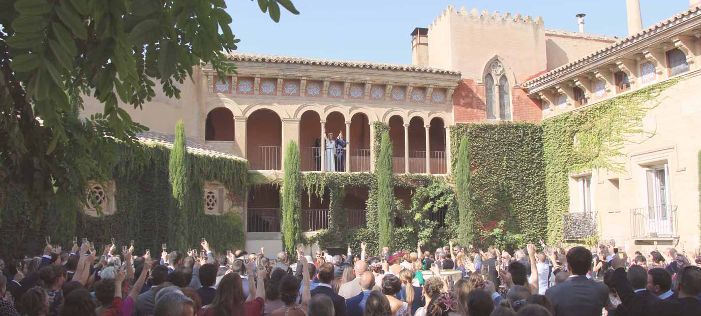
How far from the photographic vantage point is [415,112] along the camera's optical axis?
26822 millimetres

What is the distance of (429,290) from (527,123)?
21751mm

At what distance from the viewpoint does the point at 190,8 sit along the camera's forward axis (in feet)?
15.1

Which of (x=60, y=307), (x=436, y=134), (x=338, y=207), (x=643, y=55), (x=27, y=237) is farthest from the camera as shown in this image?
(x=436, y=134)

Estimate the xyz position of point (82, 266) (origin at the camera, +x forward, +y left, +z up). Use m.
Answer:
(6.81, 2.88, -1.17)

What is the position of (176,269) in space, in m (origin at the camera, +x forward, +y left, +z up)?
(6.83, 1.88, -1.20)

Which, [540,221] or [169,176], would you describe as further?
[540,221]

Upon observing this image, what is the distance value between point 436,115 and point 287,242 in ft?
27.6

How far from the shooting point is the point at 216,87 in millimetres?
24963

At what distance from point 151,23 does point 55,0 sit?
70 centimetres

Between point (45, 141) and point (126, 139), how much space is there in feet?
3.75

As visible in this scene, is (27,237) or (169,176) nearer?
(27,237)

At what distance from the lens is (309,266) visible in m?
7.73

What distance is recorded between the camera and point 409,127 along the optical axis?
2949 centimetres

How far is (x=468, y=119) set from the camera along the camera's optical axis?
26.9m

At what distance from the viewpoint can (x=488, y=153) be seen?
85.9ft

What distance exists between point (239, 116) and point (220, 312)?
2009 cm

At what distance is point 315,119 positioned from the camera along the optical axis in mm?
28549

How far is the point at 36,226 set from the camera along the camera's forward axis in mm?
7543

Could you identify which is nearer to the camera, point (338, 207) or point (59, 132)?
point (59, 132)

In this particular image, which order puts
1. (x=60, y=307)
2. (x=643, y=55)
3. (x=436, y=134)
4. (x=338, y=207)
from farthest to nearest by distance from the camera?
(x=436, y=134), (x=338, y=207), (x=643, y=55), (x=60, y=307)

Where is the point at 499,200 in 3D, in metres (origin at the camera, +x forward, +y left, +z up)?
(25.93, -6.10, -1.74)

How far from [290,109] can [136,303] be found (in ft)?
64.2
